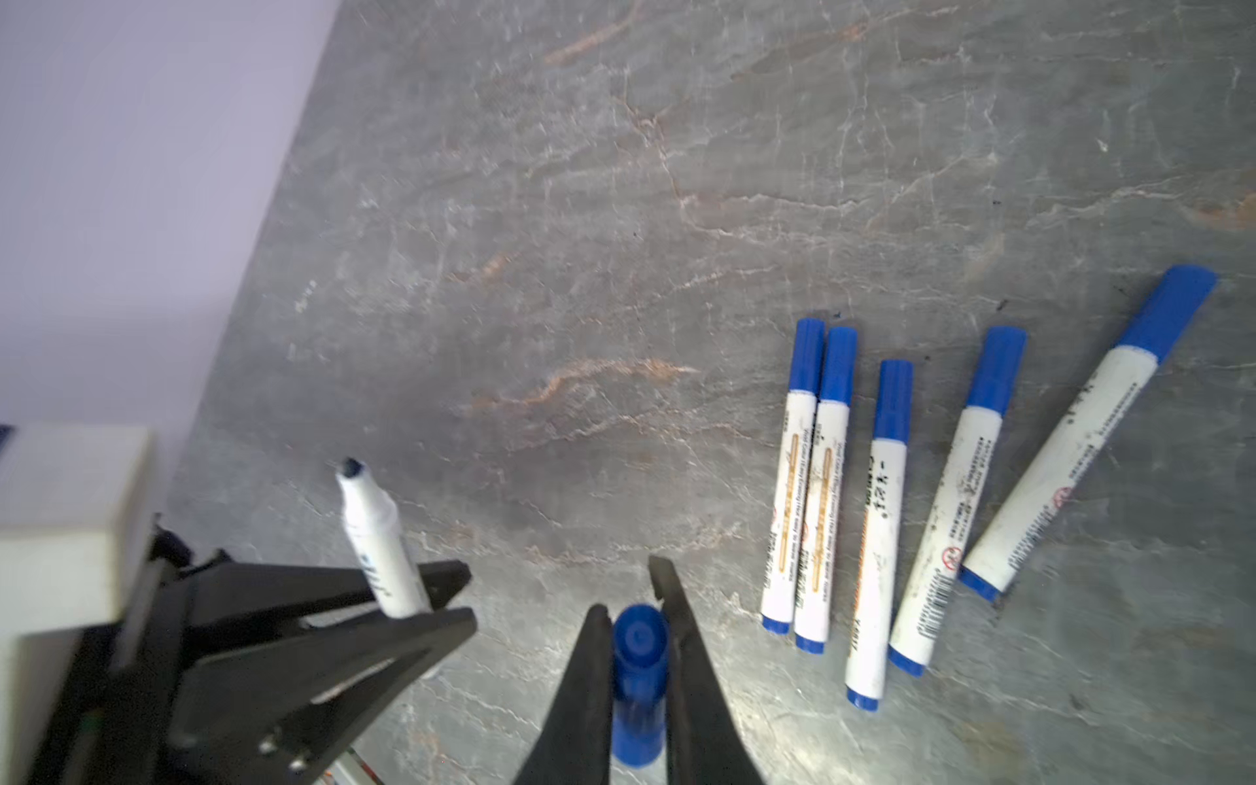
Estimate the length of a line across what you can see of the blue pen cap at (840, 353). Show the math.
True size ≈ 3.3 cm
Opposite edges: (835, 400), (843, 327)
Size in pixels = √((843 - 835)² + (400 - 327)²) = 73 px
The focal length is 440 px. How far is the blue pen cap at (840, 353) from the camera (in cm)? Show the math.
Distance = focal length × true size / size in pixels = 440 × 3.3 / 73 = 19.9 cm
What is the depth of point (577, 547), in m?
0.261
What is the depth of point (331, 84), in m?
0.529
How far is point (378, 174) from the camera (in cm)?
44.2
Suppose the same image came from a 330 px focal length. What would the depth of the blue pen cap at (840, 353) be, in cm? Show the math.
Distance = focal length × true size / size in pixels = 330 × 3.3 / 73 = 14.9 cm
